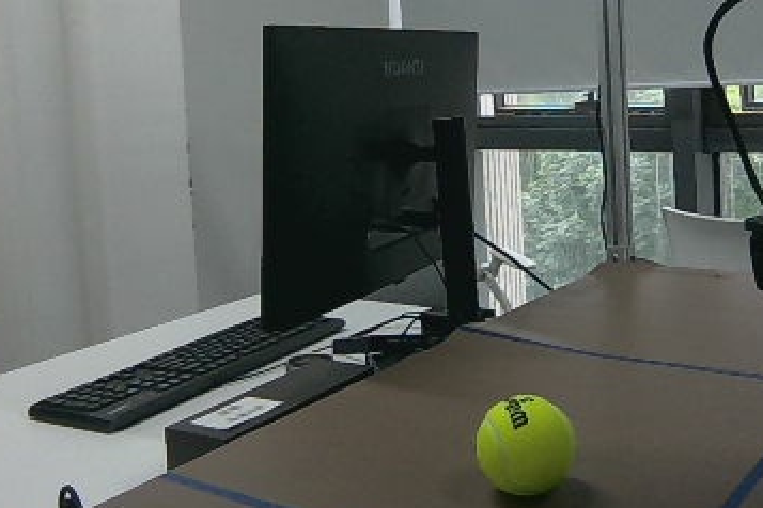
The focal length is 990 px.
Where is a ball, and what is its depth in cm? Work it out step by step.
Position in the image: (524, 438)
Edge pixels: (524, 395), (524, 496)
Apparent span = 496 - 395 = 101 px
Physical span ~ 6.5 cm
Depth = focal length * physical span / apparent span = 990 * 6.5 / 101 = 63.7 cm
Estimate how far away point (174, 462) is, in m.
0.94
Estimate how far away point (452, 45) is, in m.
1.38
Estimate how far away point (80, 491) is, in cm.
95.9
